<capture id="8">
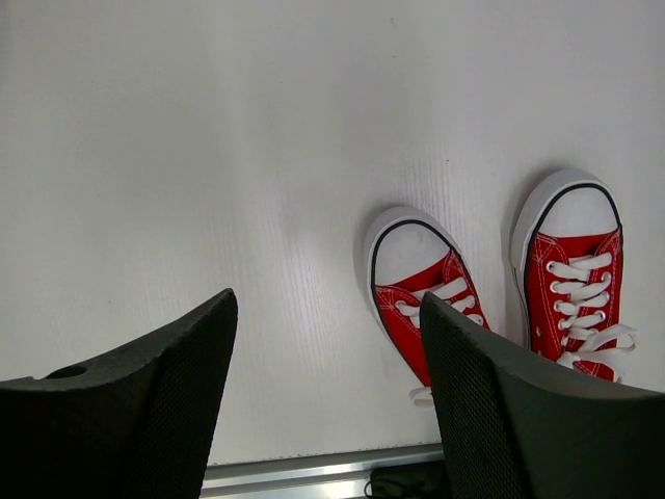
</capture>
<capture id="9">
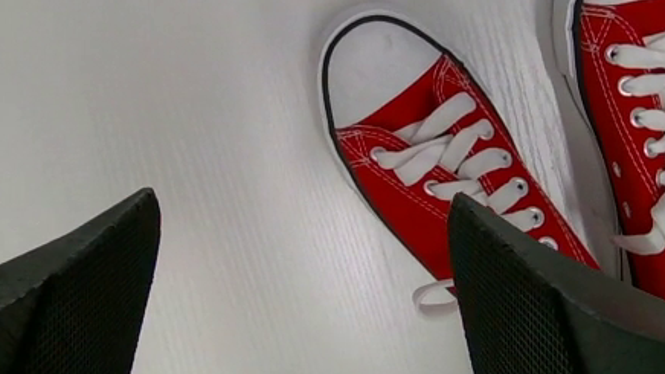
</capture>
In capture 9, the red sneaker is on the right.
